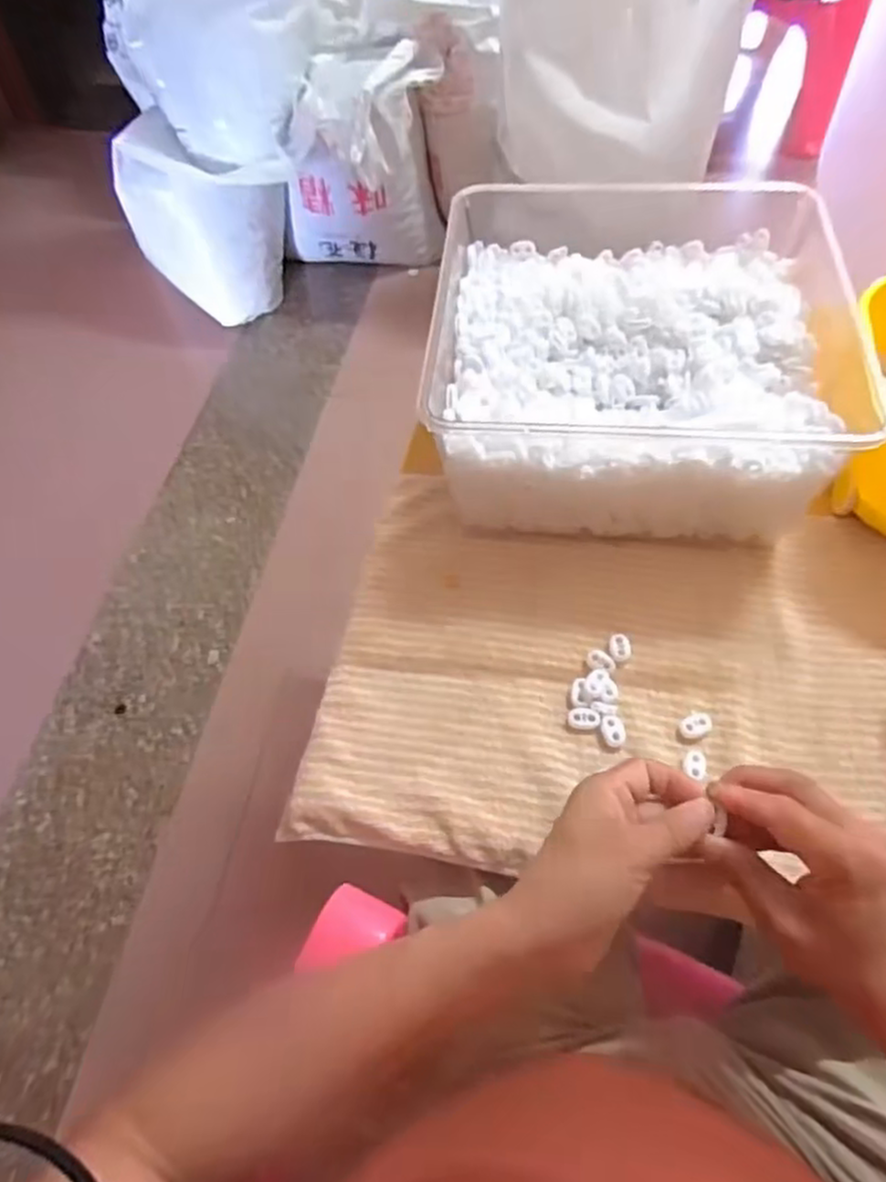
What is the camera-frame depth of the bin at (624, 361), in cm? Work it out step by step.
Opposite edges: (422, 364), (875, 361)
True span across the view: about 36.6 cm
Apparent span = sqrt((875 - 422)^2 + (364 - 361)^2) = 453 px
Focal length: about 720 px
Distance from the camera = focal length * true span / apparent span = 720 * 36.6 / 453 = 58.2 cm
